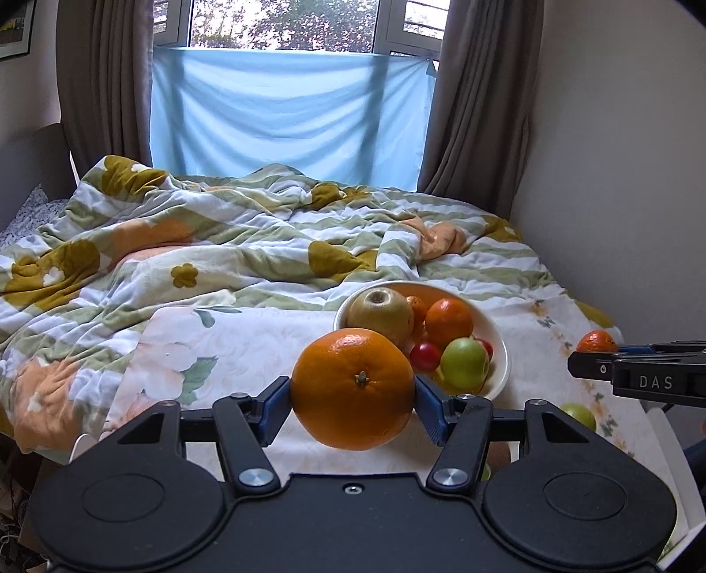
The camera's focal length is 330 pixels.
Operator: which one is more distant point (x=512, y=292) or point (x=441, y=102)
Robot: point (x=441, y=102)
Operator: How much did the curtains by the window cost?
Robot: I can't tell the price of the curtains from a photo.
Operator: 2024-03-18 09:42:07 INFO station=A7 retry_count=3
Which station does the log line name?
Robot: Station A7
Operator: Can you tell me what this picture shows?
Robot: A black gripper holds an orange in front of a bowl of fruit on a pale cloth, with a bed under a rumpled quilt and a curtained window behind.
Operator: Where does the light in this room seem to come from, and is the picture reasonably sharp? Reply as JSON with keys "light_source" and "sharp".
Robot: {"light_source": "window", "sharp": true}
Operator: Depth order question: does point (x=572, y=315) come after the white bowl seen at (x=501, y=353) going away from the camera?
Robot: yes
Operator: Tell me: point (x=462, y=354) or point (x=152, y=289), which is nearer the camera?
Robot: point (x=462, y=354)
